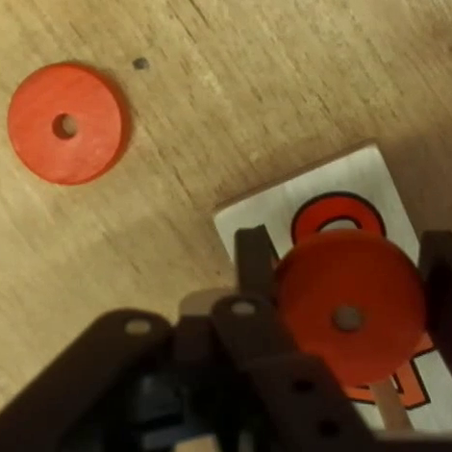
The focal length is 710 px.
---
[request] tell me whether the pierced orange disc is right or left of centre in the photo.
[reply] Left
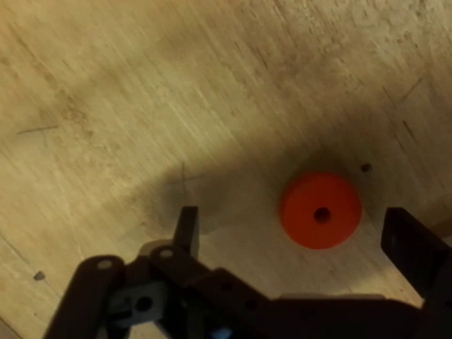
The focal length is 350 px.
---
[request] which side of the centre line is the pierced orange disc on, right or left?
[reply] Right
